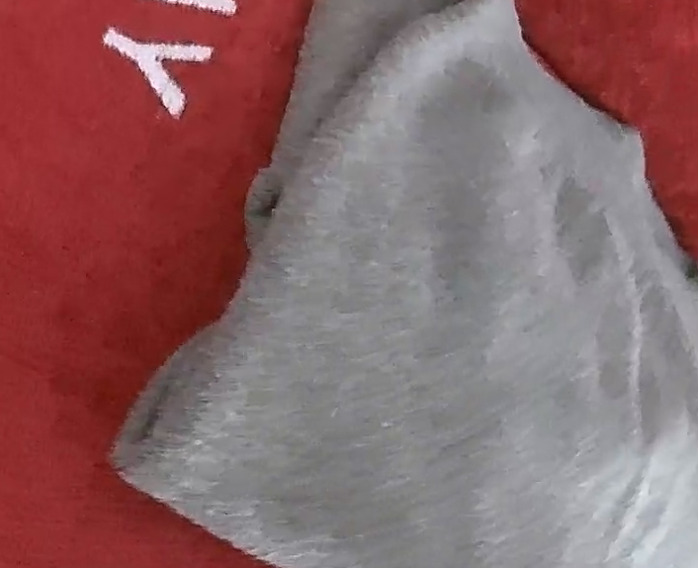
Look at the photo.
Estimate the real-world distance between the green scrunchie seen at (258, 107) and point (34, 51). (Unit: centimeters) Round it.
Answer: I don't see any green scrunchie in this image.
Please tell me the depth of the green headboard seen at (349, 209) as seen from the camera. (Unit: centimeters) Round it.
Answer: The camera can't see the green headboard from here.
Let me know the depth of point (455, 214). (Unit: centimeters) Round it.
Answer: 24 centimeters
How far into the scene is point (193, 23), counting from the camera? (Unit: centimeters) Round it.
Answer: 21 centimeters
